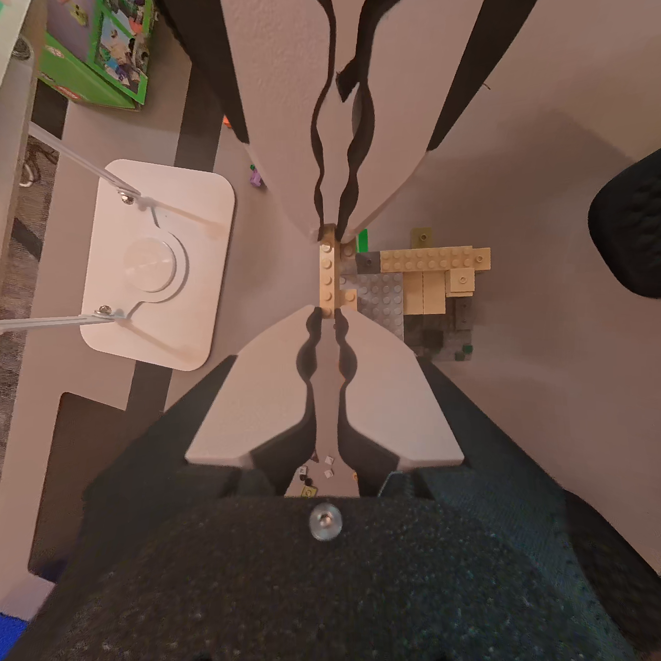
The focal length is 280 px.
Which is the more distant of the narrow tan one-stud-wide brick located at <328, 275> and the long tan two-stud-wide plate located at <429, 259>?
Probably the long tan two-stud-wide plate.
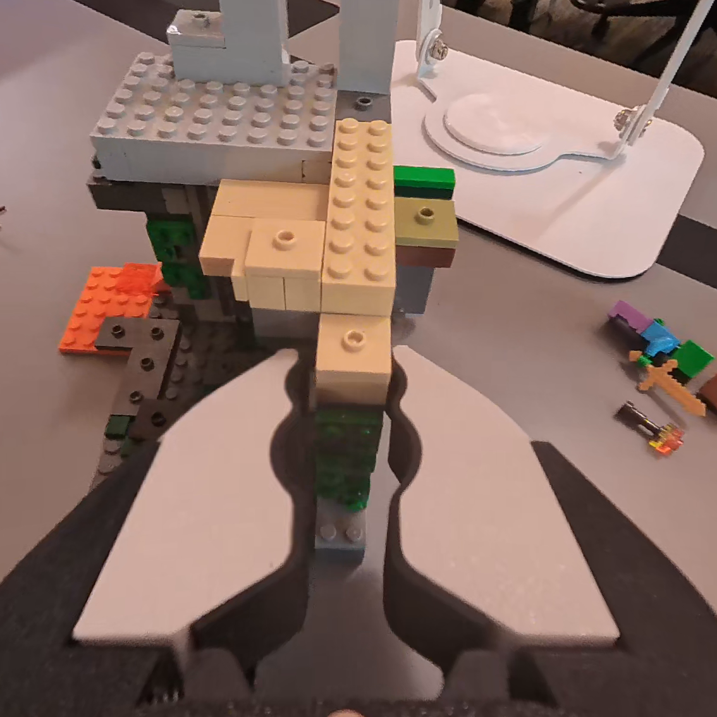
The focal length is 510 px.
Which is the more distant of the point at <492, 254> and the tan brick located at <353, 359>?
Probably the point at <492, 254>.
